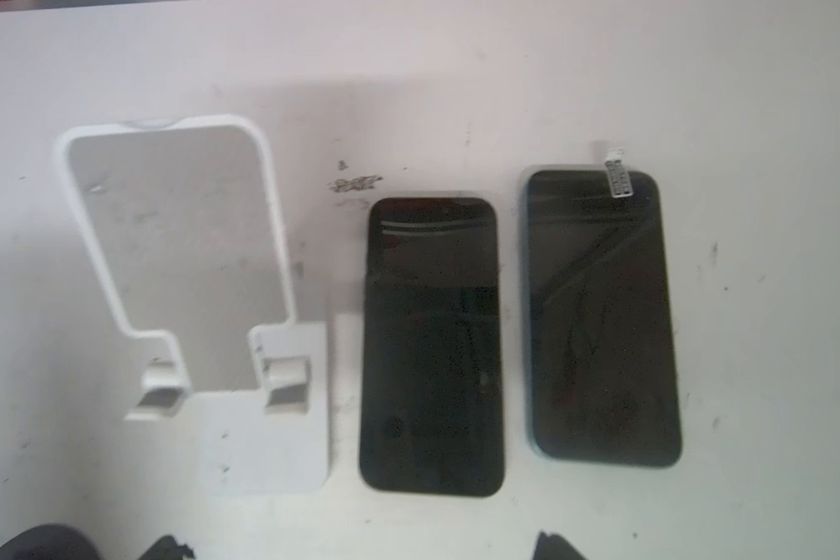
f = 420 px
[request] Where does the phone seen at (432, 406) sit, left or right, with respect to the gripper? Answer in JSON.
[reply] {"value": "right"}
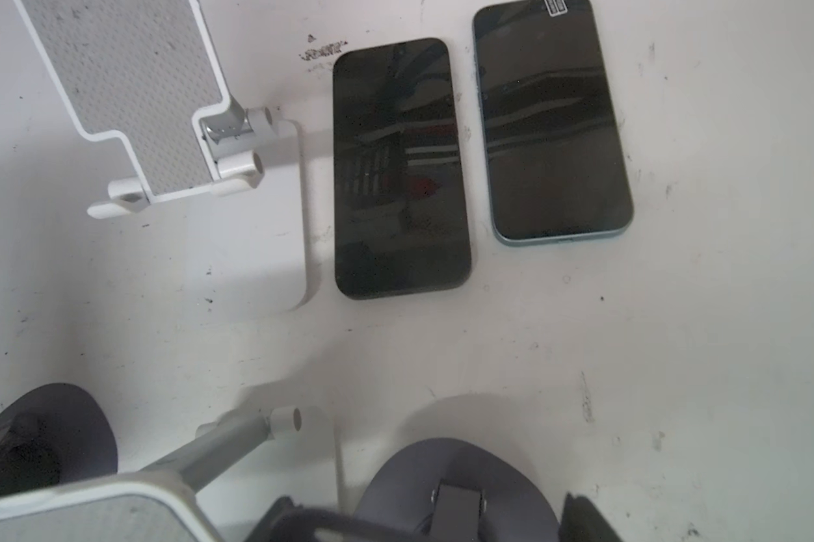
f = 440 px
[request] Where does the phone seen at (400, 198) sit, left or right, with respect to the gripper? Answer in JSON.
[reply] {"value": "left"}
